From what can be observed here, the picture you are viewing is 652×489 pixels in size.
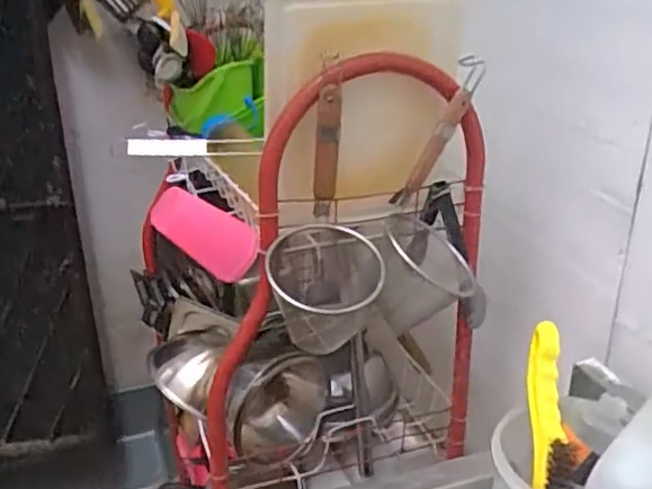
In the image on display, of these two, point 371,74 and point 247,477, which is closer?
point 371,74

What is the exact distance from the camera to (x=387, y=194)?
2.915ft

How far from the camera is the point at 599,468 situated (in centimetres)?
65.4

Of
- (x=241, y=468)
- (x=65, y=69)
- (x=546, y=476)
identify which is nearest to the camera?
(x=546, y=476)

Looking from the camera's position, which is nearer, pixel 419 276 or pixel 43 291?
pixel 419 276

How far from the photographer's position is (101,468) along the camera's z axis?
1871 mm

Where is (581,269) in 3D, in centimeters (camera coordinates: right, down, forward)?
(40.8, 4.0, 110.3)

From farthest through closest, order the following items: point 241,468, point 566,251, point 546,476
point 566,251
point 241,468
point 546,476

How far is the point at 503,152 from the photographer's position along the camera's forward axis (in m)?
1.00

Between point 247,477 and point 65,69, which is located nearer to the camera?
point 247,477

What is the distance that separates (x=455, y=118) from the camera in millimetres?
829

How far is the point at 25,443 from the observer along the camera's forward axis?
1.74 meters

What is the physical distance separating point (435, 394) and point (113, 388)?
827 mm

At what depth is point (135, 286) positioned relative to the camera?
4.805 ft

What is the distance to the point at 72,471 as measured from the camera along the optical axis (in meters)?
1.87

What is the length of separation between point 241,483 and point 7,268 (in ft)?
2.82

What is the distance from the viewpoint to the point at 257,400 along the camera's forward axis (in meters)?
1.03

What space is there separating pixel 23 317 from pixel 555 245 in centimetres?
120.6

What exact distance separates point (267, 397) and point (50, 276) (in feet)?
2.52

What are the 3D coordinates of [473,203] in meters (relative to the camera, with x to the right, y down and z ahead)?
(0.198, -0.055, 0.925)

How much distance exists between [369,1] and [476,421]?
0.81 metres

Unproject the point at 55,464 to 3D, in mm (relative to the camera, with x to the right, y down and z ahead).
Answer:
(-734, 598, 1862)

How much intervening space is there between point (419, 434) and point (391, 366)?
15.2 centimetres
